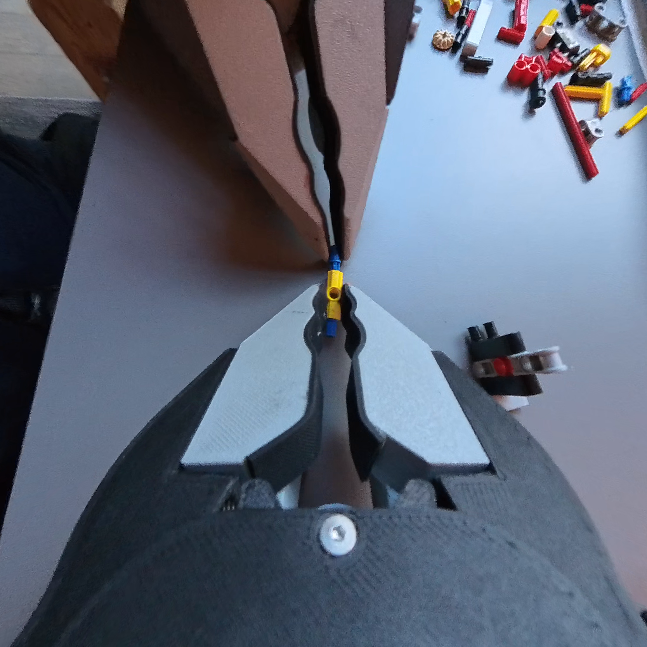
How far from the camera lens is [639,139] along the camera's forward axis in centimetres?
17.3

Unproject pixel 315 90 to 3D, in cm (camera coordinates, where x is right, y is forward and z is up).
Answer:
(-0.3, 11.4, 8.6)

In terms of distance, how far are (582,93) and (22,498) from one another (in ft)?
1.144

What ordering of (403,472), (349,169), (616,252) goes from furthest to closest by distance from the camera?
(616,252) → (349,169) → (403,472)

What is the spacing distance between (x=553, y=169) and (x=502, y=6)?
12.2 centimetres

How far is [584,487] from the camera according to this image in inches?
5.28

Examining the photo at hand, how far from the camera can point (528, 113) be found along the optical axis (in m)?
0.177

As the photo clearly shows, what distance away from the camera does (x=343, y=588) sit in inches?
1.75

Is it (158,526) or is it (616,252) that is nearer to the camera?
(158,526)

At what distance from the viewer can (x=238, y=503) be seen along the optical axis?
0.202 feet

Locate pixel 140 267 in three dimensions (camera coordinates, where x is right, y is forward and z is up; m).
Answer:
(-0.089, 0.157, 0.028)

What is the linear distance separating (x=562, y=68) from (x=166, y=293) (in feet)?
0.863

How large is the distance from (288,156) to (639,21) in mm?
265

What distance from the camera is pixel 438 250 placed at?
159 millimetres

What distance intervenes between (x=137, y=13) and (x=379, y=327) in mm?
244

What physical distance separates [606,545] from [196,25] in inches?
9.68

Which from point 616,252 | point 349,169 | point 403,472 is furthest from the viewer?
point 616,252

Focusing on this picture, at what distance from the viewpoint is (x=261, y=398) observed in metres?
0.080

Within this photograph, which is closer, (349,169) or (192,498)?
(192,498)

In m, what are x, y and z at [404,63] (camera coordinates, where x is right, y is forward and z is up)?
(0.049, 0.185, 0.158)

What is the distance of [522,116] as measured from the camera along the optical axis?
0.177 meters

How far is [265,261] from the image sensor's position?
15.8cm
